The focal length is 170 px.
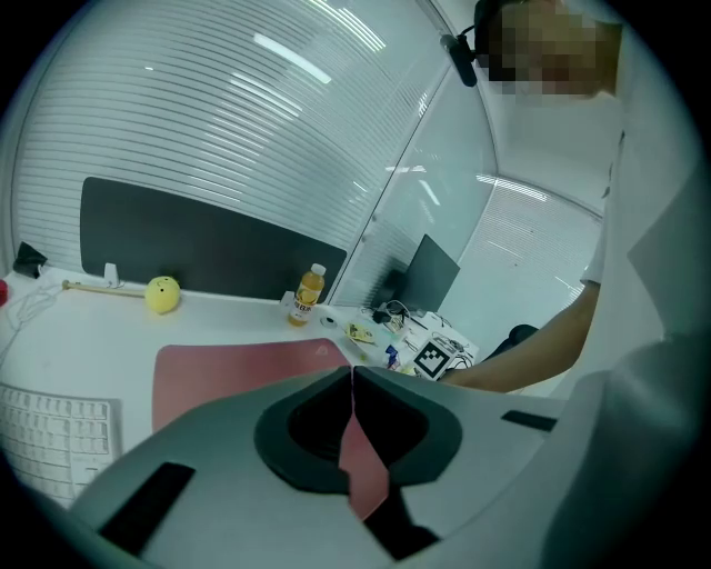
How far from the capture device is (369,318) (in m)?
0.763

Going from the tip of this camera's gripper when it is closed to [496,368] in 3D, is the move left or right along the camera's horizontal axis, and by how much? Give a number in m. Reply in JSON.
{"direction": "right", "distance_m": 0.249}

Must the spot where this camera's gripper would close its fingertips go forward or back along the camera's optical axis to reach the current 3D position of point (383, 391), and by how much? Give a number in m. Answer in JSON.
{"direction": "back", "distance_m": 0.035}

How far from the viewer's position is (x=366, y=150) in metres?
0.466

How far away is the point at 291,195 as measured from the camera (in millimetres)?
423

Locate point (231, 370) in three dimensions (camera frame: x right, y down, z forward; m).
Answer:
(-0.230, 0.163, 0.261)

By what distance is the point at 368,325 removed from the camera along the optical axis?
1.982ft

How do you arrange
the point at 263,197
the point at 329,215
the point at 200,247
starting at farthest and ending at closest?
the point at 329,215
the point at 263,197
the point at 200,247

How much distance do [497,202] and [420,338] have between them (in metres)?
1.535

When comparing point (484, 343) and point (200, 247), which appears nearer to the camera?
point (200, 247)

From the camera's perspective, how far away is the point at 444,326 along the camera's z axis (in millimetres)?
1271

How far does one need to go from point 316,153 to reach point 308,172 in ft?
0.195

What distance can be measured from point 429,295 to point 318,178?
32.14 inches

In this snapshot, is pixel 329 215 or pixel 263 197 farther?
pixel 329 215

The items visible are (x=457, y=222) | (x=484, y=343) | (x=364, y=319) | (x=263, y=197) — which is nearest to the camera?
(x=263, y=197)

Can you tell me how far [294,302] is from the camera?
0.471 meters

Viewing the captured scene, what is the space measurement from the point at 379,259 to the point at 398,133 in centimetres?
53.0

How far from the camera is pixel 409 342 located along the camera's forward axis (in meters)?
0.726

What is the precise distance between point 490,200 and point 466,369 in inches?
70.97

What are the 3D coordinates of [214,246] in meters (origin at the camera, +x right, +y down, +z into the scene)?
(-0.337, -0.098, 0.342)

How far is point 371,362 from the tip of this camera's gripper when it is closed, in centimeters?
42.7

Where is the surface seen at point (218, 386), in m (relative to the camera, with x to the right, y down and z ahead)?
(-0.232, 0.175, 0.220)

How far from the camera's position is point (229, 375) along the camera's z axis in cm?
25.1

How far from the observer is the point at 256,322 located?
412mm

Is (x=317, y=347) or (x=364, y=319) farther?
(x=364, y=319)

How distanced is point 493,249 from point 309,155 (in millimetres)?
1625

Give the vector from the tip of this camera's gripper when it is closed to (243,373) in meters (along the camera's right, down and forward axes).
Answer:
(-0.216, 0.117, 0.160)
